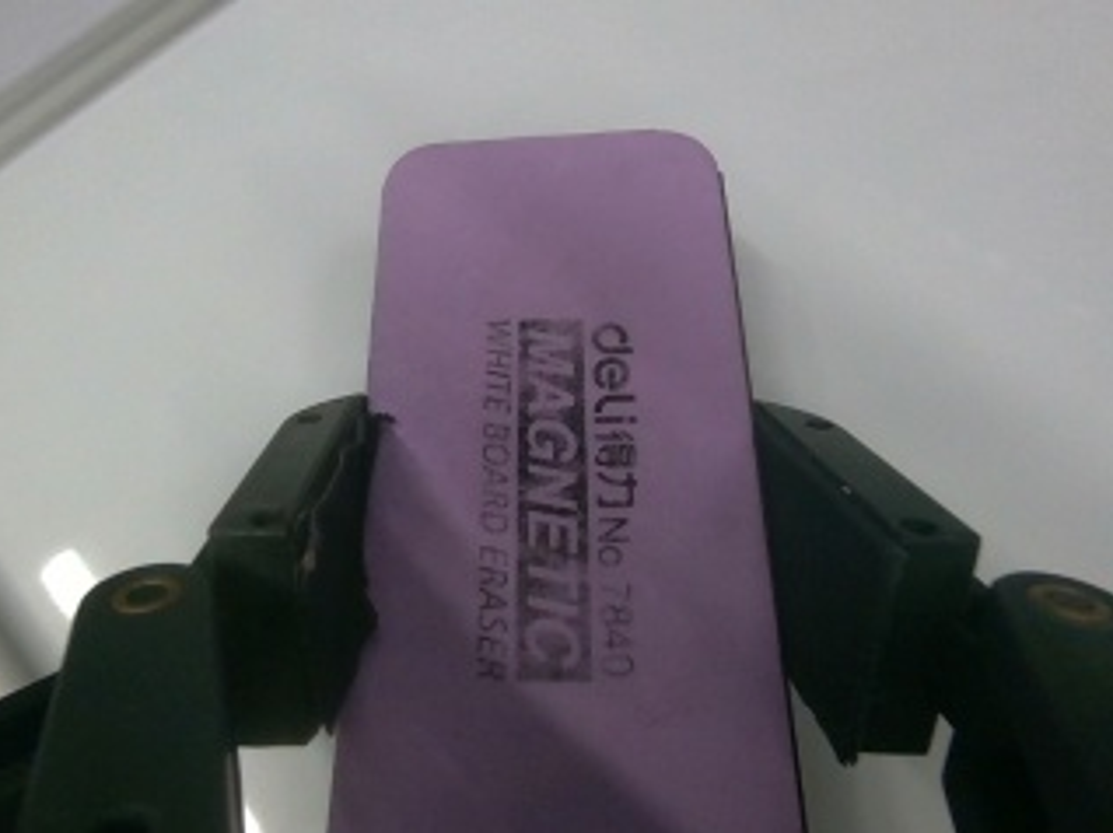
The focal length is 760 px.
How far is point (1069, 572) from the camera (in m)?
0.113
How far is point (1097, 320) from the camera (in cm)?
12.7
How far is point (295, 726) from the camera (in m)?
0.073
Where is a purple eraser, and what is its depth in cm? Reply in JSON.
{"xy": [568, 705], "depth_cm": 7.6}
